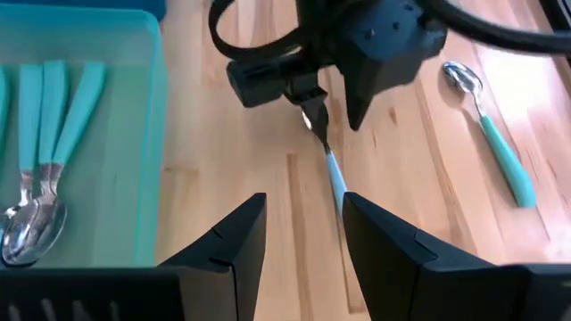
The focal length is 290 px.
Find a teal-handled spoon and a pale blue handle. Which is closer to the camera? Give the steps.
Teal-handled spoon: at (462, 77), depth ≈ 35.5 cm
Pale blue handle: at (514, 170), depth ≈ 31.5 cm
Compare the depths: 31.5 < 35.5
Answer: pale blue handle
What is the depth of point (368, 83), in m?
0.187
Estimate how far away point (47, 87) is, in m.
0.279
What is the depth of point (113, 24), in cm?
26.4
